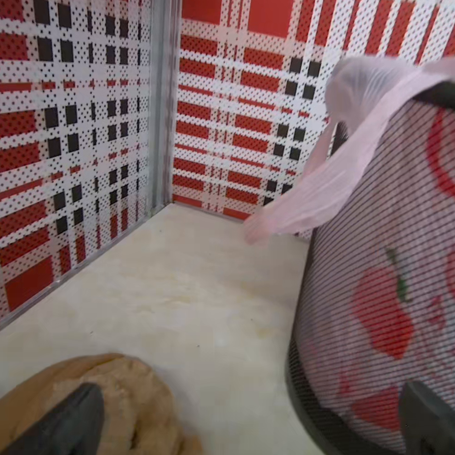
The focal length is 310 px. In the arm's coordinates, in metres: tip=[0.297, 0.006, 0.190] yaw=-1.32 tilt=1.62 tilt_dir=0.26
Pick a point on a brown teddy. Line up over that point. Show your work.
Brown teddy: at (117, 403)
Going straight down, the gripper lands: below the picture
Gap right in the picture ≈ -0.056 m
Gap up in the picture ≈ 0.050 m
Picture right, in the arm's axes = (cos(yaw), sin(yaw)) = (cos(-1.32), sin(-1.32)) = (0.248, -0.969)
Picture up, in the arm's axes = (-sin(yaw), cos(yaw)) = (0.969, 0.248)
Move = gap right × picture right + gap up × picture up = -0.056 × (0.248, -0.969) + 0.050 × (0.969, 0.248) = (0.035, 0.067) m
Target = tip + move = (0.297, 0.006) + (0.035, 0.067) = (0.332, 0.073) m
Distance to move = √(0.035² + 0.067²) = 0.076 m
Lined up to begin with (within 0.02 m)? 0.076 ≥ 0.02, so no
